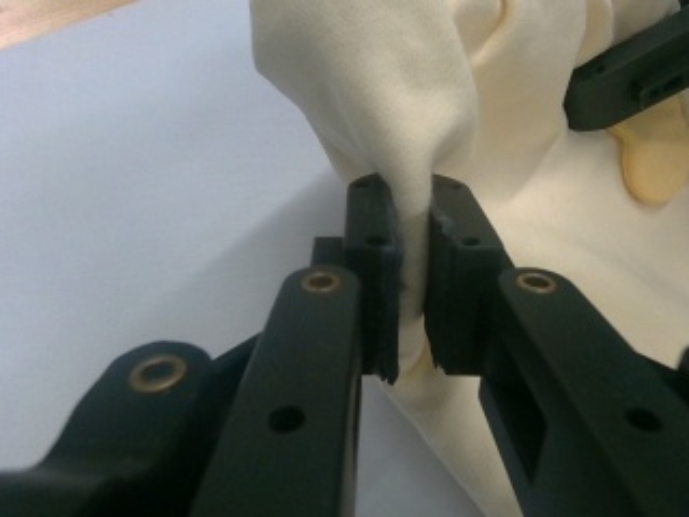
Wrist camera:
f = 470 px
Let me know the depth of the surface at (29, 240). Roughly 163mm
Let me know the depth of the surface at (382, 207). Roughly 94mm
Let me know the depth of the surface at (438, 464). Roughly 146mm
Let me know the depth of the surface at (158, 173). Roughly 185mm
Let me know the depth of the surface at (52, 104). Roughly 193mm
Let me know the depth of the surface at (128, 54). Roughly 213mm
